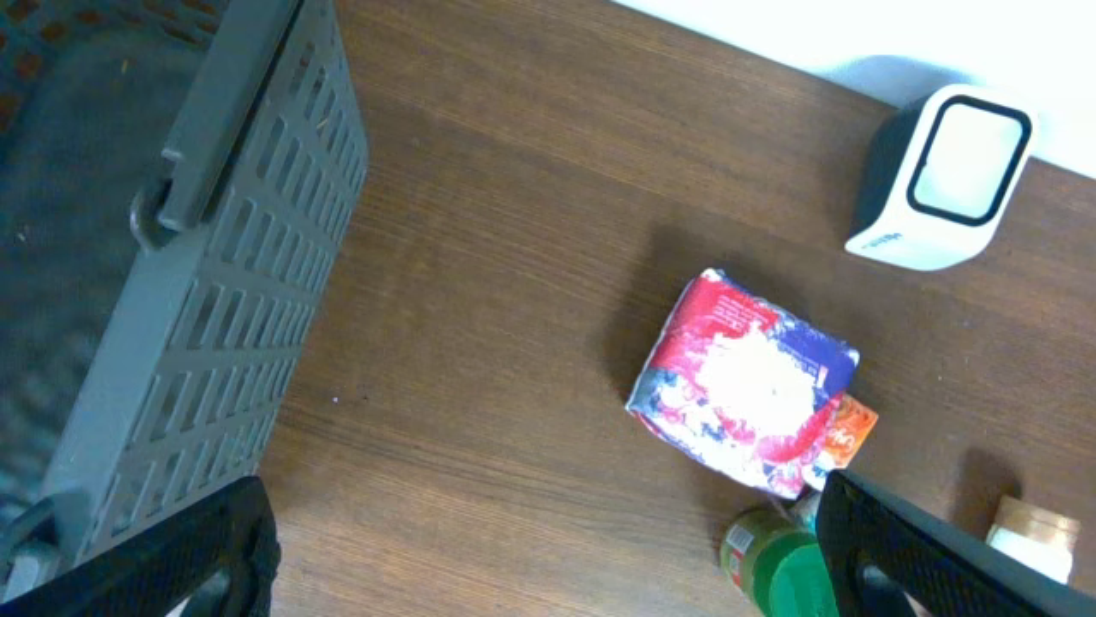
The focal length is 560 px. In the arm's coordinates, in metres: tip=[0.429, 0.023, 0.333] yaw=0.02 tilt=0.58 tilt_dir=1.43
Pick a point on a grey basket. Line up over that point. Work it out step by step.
Grey basket: pixel (184, 153)
Spot straight below the gripper: (504, 402)
Gap right in the picture ≈ -0.109 m
Gap up in the picture ≈ 0.091 m
Picture right, in the arm's axes = (cos(yaw), sin(yaw)) = (cos(0.02), sin(0.02)) = (1.000, 0.020)
Picture up, in the arm's axes = (-sin(yaw), cos(yaw)) = (-0.020, 1.000)
Move = gap right * picture right + gap up * picture up = -0.109 * (1.000, 0.020) + 0.091 * (-0.020, 1.000) = (-0.111, 0.089) m
New position = tip + move = (0.429, 0.023) + (-0.111, 0.089) = (0.318, 0.112) m
Distance to move = sqrt((-0.111)^2 + 0.089^2) = 0.142 m
Already lined up (within 0.02 m)? 0.142 >= 0.02, so no
